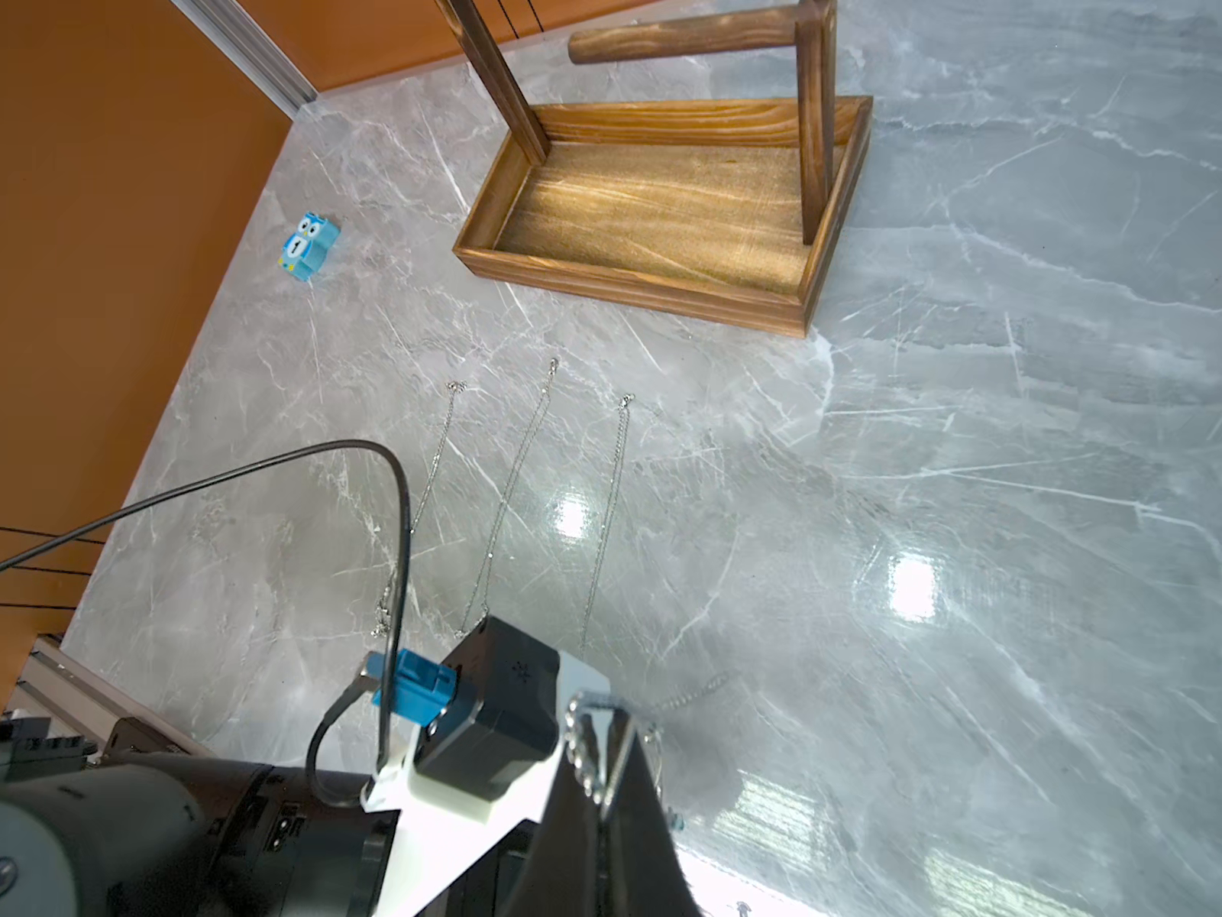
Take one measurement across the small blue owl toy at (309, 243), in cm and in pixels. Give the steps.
Physical size ≈ 7.0 cm
Opposite edges: (290, 273), (326, 219)
Apparent size = √((326 − 290)² + (273 − 219)²) = 65 px
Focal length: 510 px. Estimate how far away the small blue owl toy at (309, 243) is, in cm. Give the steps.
Depth = focal length × physical size / apparent size = 510 × 7.0 / 65 = 54.9 cm
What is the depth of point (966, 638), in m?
0.262
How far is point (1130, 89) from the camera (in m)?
0.313
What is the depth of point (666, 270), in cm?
40.0
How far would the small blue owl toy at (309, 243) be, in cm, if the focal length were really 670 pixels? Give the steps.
Depth = focal length × physical size / apparent size = 670 × 7.0 / 65 = 72.2 cm
